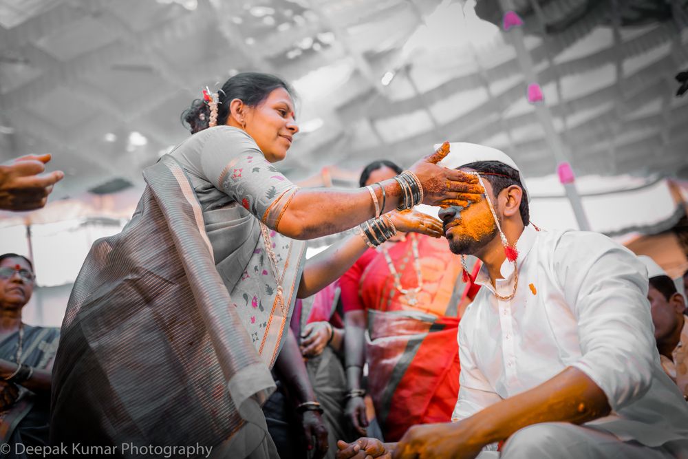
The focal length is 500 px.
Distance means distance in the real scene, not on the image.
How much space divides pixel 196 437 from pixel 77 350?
0.49 m

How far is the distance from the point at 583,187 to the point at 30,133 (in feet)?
20.3

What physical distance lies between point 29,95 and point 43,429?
3786mm

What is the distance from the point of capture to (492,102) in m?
6.26

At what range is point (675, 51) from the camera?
17.9 ft

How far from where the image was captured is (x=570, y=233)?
1.65 m

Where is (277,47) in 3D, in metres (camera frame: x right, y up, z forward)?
(-0.77, 2.11, 5.76)

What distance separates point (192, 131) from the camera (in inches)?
90.8

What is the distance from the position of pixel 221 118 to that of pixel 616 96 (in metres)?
5.66

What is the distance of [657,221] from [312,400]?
16.4 ft

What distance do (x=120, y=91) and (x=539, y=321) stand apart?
5.37 m

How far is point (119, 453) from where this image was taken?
1.46m

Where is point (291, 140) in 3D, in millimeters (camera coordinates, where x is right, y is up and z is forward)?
(-226, 381, 2131)

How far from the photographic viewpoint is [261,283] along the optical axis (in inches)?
73.1

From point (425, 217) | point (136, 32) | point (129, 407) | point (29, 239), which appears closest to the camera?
point (129, 407)

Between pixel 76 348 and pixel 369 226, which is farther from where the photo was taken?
pixel 369 226

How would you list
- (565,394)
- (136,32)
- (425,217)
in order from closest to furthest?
(565,394), (425,217), (136,32)

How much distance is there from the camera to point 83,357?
1.57 meters

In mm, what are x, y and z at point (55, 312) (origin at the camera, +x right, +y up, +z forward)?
(-2402, -687, 4133)

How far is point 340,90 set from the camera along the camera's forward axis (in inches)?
253

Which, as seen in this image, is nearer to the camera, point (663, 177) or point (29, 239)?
point (29, 239)

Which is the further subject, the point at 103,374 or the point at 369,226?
the point at 369,226

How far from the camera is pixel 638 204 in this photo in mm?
5828
